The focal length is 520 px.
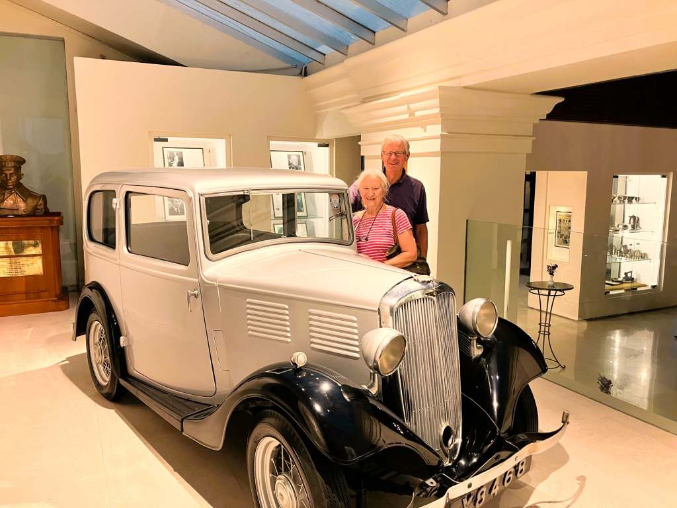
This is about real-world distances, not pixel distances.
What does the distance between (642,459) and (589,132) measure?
5408mm

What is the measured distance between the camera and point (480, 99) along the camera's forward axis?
412 centimetres

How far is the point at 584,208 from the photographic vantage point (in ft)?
23.2

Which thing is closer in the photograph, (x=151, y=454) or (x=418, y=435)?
(x=418, y=435)

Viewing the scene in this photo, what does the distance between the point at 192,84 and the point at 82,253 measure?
278 centimetres

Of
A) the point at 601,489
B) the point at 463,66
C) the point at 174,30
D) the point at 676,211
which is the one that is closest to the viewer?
the point at 601,489

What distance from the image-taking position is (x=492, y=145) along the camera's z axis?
14.6 feet

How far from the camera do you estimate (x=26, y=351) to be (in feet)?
14.3

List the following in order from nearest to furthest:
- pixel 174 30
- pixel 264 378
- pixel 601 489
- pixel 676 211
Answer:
pixel 264 378, pixel 601 489, pixel 174 30, pixel 676 211

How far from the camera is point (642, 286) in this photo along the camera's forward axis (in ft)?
12.7

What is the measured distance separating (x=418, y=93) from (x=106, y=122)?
10.9ft

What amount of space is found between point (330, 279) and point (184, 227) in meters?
1.10

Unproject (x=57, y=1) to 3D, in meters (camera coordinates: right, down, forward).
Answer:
(-3.06, -2.75, 5.67)

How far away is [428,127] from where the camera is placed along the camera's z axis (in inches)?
169

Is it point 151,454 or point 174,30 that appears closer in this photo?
point 151,454

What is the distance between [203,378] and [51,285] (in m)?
3.81

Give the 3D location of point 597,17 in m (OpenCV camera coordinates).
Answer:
(1.44, -1.31, 2.89)

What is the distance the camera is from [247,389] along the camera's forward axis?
2.05 metres

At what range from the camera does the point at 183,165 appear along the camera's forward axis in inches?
234

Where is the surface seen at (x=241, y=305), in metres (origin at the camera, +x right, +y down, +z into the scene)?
(-0.46, 0.25, 2.49)

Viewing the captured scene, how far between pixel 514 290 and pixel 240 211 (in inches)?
93.4

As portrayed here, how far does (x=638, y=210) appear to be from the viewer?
7.37 metres

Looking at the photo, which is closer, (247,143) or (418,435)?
(418,435)
